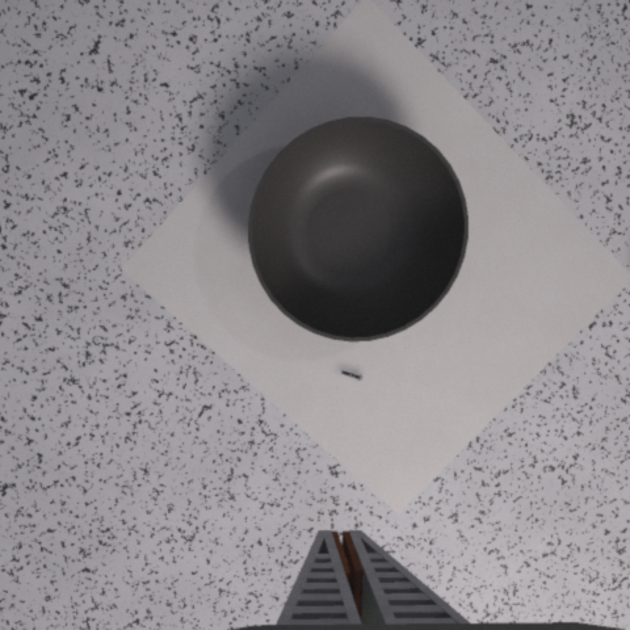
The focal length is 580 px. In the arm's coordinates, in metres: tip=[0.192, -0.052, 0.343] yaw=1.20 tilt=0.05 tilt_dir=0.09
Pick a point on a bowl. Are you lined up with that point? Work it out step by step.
Bowl: pixel (358, 229)
Where the gripper would land: (265, 317)
Offset right in the picture ~ 0.069 m
Offset up in the picture ~ 0.069 m
Picture right, in the arm's axes = (cos(yaw), sin(yaw)) = (cos(1.20), sin(1.20)) = (0.362, 0.932)
Picture up, in the arm's axes = (-sin(yaw), cos(yaw)) = (-0.932, 0.362)
Move = offset right * picture right + offset up * picture up = 0.069 * (0.362, 0.932) + 0.069 * (-0.932, 0.362) = (-0.039, 0.089) m
New position = tip + move = (0.192, -0.052) + (-0.039, 0.089) = (0.153, 0.037) m
Length of the move = sqrt((-0.039)**2 + 0.089**2) = 0.097 m
Lined up (within 0.02 m)? 0.097 >= 0.02, so no
